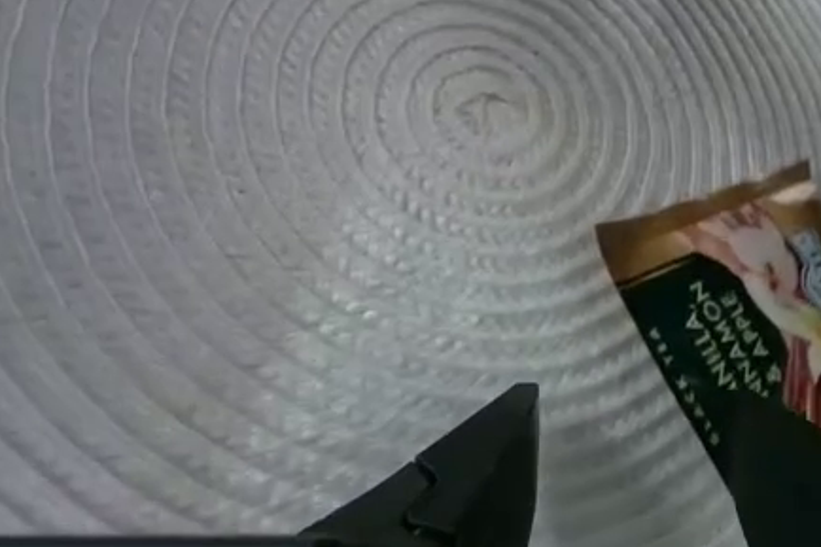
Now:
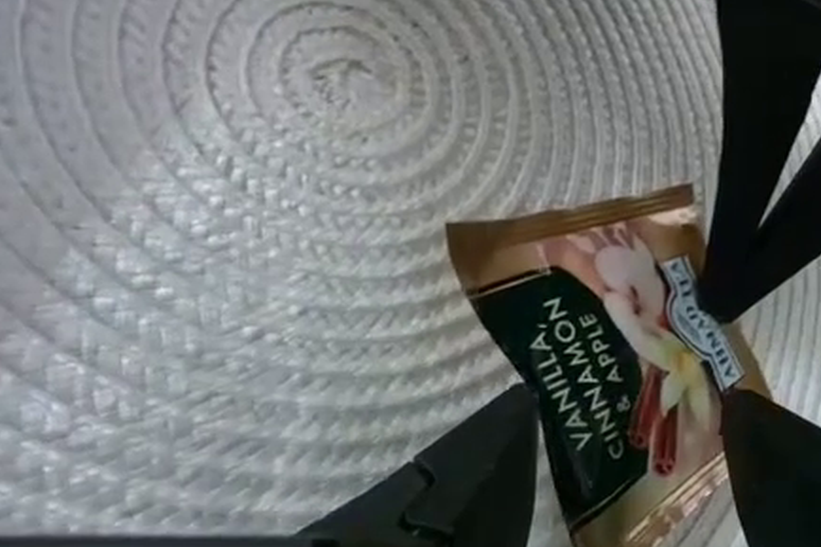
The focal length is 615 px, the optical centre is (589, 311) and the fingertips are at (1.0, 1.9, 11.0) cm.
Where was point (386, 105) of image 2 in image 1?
[523, 128]
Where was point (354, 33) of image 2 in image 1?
[487, 69]
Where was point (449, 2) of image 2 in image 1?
[561, 28]
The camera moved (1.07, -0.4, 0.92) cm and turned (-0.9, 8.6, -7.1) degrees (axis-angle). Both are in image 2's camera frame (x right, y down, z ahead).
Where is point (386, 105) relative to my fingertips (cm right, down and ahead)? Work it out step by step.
Same point in image 1: (523, 128)
Lens distortion: small
Corrected for the turn = (523, 128) rotated by (0.9, -8.6, 7.1) degrees = (452, 100)
Parallax in x = 452 - 386 = 66 px
Pixels from centre = 452 - 589 = -137 px
Depth = (focal length * move right - pixels from centre * move ahead) / parallax = (615 * 1.07 - (-137) * 0.92) / 66 = (658.05 - (-126.04)) / 66 = 784.09 / 66 = 11.9 cm
Right of the camera = (x - centre x) * depth / focal length = (386 - 589) * 11.9 / 615 = -3.9 cm
Down from the camera = (y - centre y) * depth / focal length = (105 - 311) * 11.9 / 615 = -4.0 cm
From the fingertips = (right, down, depth) - fingertips = (-3.9, -4.0, 11.9) - (1.0, 1.9, 11.0) = (-4.9, -5.9, 0.9) cm
Between the fingers? no
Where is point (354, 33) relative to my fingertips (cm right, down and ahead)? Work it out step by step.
Same point in image 1: (487, 69)
Lens distortion: small
Corrected for the turn = (487, 69) rotated by (0.9, -8.6, 7.1) degrees = (421, 32)
Parallax in x = 421 - 354 = 67 px
Pixels from centre = 421 - 589 = -168 px
Depth = (focal length * move right - pixels from centre * move ahead) / parallax = (615 * 1.07 - (-168) * 0.92) / 67 = (658.05 - (-154.56)) / 67 = 812.61 / 67 = 12.1 cm
Right of the camera = (x - centre x) * depth / focal length = (354 - 589) * 12.1 / 615 = -4.6 cm
Down from the camera = (y - centre y) * depth / focal length = (33 - 311) * 12.1 / 615 = -5.5 cm
From the fingertips = (right, down, depth) - fingertips = (-4.6, -5.5, 12.1) - (1.0, 1.9, 11.0) = (-5.6, -7.4, 1.1) cm
Between the fingers? no
